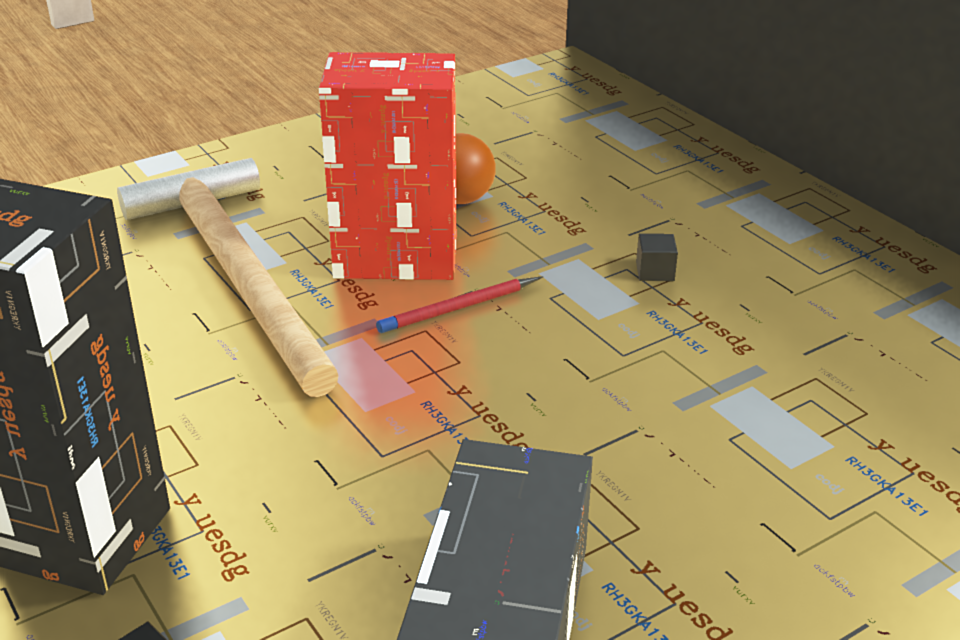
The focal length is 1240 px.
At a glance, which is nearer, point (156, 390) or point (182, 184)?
point (156, 390)

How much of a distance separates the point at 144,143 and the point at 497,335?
2355mm

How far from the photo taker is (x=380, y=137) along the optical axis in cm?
84.8

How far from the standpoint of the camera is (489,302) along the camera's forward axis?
890mm

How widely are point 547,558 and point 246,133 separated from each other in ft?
2.105

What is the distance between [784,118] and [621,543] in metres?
0.504

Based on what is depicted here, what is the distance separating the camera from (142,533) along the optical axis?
0.686 meters

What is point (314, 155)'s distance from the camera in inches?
42.38

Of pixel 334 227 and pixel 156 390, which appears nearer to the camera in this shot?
pixel 156 390

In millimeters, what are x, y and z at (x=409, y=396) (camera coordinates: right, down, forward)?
(-46, 50, 800)

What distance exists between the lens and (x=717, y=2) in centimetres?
108.1

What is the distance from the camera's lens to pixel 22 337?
56.5 cm

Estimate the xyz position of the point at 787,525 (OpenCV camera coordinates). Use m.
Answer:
(0.176, 0.117, 0.705)

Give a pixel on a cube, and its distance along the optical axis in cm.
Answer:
(656, 257), 90.1 cm

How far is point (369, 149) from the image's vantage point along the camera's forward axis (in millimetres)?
853

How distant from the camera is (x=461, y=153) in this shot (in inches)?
38.20

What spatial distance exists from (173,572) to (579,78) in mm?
709

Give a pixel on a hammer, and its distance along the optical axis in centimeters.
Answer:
(237, 259), 89.0 centimeters

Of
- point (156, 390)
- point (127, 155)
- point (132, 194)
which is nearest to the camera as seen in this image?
point (156, 390)
